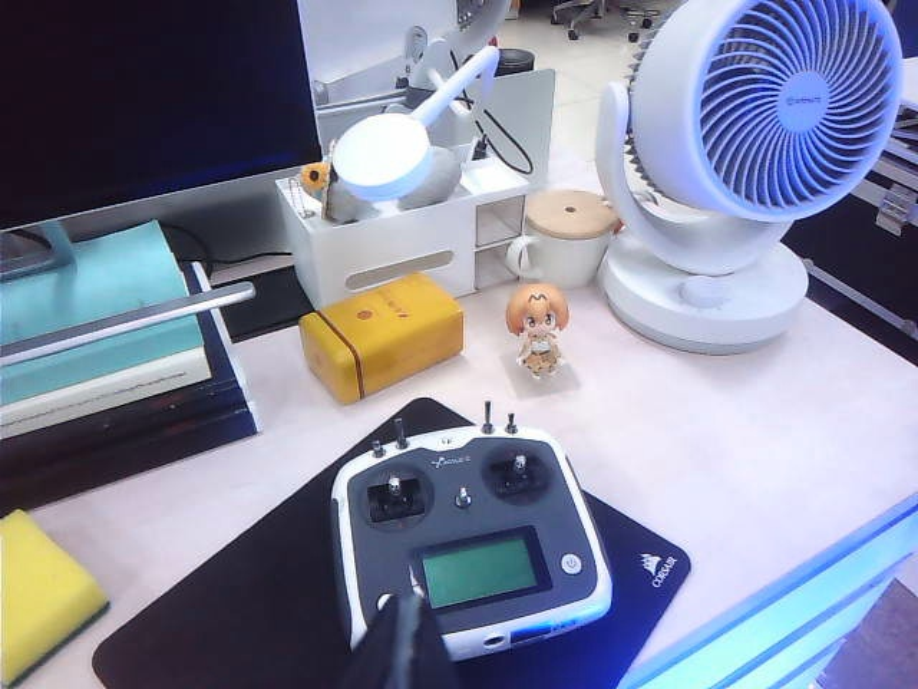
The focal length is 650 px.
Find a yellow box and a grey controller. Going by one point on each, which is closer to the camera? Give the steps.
Yellow box: pixel (380, 335), depth ≈ 58.4 cm
Grey controller: pixel (466, 533), depth ≈ 43.1 cm
Compare the depths: 43.1 < 58.4
Answer: grey controller
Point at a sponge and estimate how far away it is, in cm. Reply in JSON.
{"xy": [42, 594], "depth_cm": 42.0}
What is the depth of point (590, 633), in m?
0.431
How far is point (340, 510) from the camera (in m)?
0.445
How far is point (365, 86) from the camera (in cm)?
81.0
